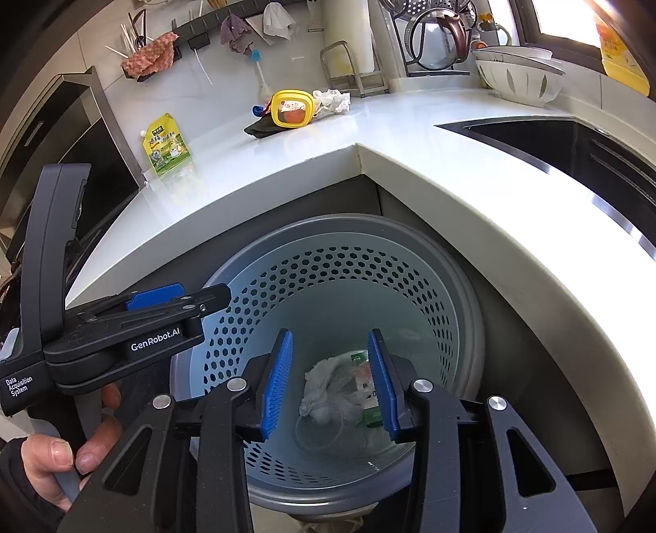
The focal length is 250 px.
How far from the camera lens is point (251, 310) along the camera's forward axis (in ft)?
0.99

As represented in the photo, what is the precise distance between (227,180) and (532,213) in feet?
0.96

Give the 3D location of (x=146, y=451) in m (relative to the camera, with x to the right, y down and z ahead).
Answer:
(-0.052, 0.049, 0.045)

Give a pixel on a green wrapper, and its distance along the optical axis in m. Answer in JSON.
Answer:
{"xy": [373, 414], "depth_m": 0.327}

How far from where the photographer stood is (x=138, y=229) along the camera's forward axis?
10.81 inches

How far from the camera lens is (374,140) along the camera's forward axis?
8.90 inches

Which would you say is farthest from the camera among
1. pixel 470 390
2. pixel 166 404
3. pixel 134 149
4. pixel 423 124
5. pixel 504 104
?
pixel 134 149

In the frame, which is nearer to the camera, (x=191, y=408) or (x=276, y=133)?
(x=191, y=408)

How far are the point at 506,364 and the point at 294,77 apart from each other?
85.0cm

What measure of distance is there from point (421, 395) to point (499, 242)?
0.09 metres

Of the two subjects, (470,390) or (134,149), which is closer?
(470,390)

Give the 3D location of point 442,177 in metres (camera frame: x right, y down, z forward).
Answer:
(0.075, -0.068, 0.145)

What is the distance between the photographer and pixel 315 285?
32.8cm

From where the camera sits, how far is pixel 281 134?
1.217 feet

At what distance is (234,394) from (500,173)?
19.6 centimetres

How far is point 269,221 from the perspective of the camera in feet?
0.88

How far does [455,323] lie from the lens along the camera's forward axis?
16.8 cm

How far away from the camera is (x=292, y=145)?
0.945 feet
